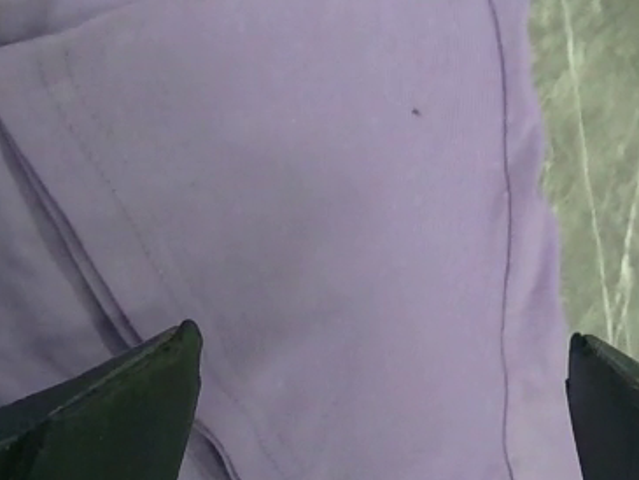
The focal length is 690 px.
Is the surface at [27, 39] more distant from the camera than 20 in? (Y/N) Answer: N
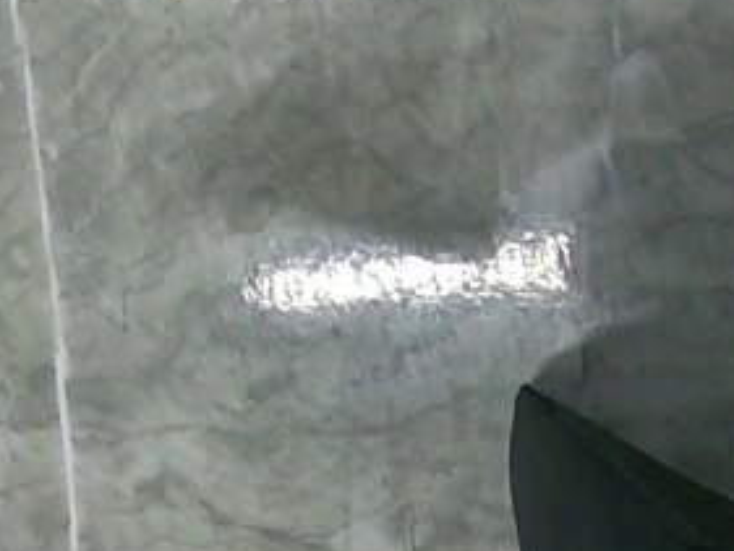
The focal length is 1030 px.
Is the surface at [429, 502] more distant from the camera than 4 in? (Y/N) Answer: Y
